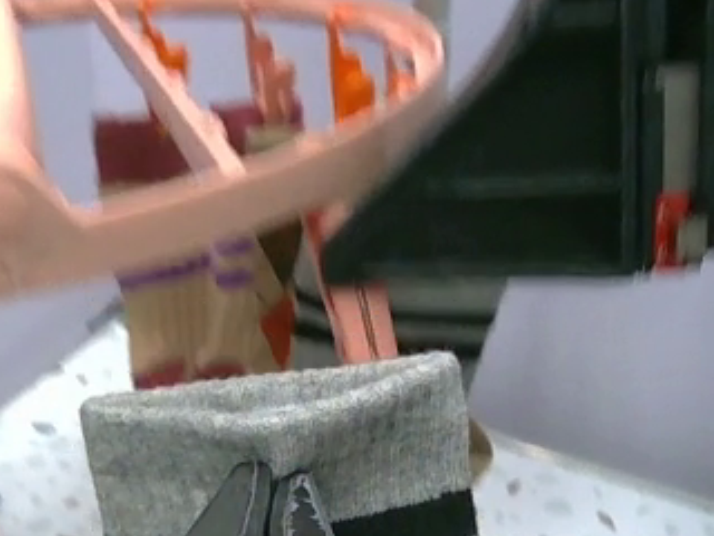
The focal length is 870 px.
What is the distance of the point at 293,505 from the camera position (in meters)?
0.117

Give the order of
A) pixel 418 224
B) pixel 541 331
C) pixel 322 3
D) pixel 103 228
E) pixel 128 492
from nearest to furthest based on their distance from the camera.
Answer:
pixel 128 492, pixel 103 228, pixel 418 224, pixel 322 3, pixel 541 331

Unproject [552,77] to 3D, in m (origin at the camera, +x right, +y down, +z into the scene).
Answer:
(0.047, -0.046, 0.218)

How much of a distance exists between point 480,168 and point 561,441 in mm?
612

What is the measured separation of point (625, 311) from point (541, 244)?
1.689ft

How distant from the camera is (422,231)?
23.2cm

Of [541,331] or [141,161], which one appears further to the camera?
[541,331]

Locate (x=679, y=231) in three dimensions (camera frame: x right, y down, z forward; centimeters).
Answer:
(7.6, -0.8, 20.9)

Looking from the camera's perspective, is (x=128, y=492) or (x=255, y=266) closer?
(x=128, y=492)

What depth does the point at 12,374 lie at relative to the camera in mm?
798

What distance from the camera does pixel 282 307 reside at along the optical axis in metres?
0.483

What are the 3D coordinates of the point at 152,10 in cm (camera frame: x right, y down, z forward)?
(-10.7, -13.4, 46.1)

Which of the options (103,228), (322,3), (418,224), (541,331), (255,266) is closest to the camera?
(103,228)

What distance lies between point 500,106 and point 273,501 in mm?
133

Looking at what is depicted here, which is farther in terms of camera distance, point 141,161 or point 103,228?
point 141,161

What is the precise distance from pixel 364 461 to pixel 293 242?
0.304 meters

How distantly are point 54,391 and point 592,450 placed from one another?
0.498m

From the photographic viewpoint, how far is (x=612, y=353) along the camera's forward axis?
73.2cm

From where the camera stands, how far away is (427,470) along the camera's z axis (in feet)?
0.493

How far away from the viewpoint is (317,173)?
0.232m

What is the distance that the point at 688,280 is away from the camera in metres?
0.678

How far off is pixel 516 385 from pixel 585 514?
143 mm

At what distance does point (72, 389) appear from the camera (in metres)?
0.801
